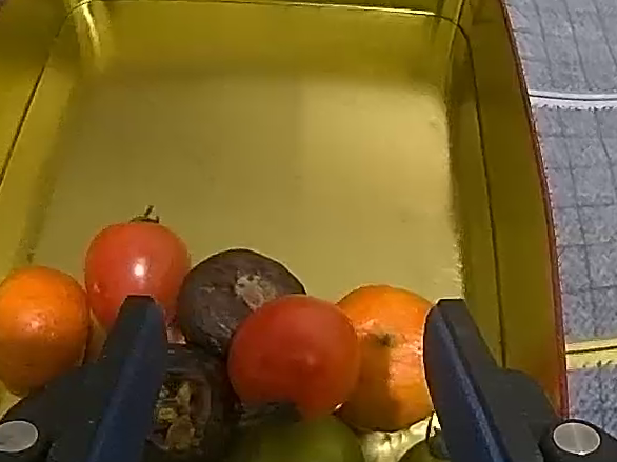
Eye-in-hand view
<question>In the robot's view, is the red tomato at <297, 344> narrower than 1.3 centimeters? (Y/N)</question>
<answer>N</answer>
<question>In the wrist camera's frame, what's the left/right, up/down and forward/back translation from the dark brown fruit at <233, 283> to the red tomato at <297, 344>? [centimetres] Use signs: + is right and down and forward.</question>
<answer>(1.7, 0.7, -3.3)</answer>
